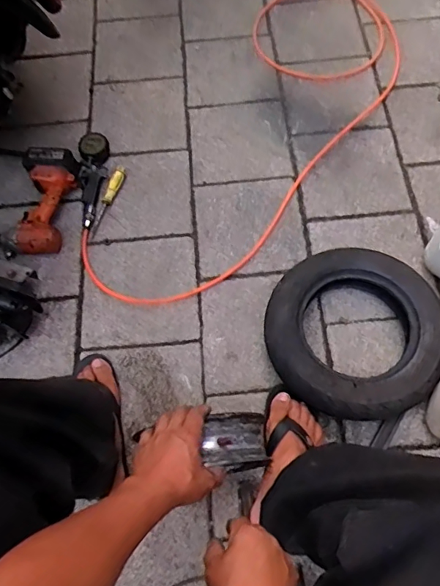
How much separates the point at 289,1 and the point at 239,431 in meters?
1.205

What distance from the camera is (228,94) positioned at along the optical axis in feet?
3.986

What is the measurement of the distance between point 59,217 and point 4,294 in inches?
9.10

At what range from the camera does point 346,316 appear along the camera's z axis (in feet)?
3.186

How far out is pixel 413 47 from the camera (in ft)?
4.119

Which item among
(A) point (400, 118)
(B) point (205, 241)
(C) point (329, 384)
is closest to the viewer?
(C) point (329, 384)

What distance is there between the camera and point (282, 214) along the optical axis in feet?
3.491

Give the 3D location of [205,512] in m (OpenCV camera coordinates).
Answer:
(-0.025, 0.378, 0.824)

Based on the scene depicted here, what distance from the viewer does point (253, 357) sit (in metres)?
0.939

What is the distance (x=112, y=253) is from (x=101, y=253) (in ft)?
0.077

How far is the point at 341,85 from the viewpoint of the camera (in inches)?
48.10

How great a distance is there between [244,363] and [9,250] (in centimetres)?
55.9

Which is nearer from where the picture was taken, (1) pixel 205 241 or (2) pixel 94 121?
(1) pixel 205 241

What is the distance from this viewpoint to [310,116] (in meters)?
1.183

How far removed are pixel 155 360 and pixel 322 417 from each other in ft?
1.111

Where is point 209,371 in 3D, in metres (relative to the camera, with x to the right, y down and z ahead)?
(-0.020, 0.153, 0.940)

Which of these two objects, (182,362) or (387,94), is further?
(387,94)

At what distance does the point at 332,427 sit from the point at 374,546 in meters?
0.405

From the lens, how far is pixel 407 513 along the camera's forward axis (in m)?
0.469

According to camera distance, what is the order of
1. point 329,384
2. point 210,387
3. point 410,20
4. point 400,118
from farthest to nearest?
point 410,20 > point 400,118 > point 210,387 > point 329,384

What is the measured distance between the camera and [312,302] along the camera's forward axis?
975mm

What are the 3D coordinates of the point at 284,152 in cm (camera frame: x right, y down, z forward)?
(15.2, -33.1, 113.0)

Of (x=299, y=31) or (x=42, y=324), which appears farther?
(x=299, y=31)
